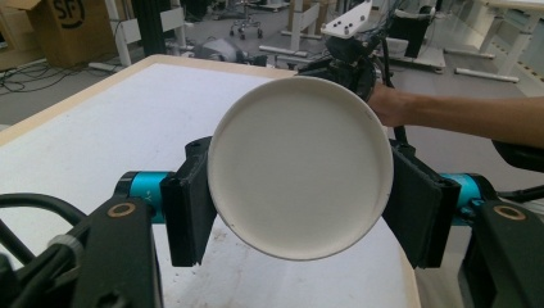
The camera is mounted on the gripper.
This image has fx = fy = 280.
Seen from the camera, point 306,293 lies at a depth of 23.0 cm.
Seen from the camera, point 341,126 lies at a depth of 7.6 cm.
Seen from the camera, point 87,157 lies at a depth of 35.6 cm.
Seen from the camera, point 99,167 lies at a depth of 34.1 cm.
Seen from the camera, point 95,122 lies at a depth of 42.4 cm.
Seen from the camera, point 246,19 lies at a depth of 344.9 cm.
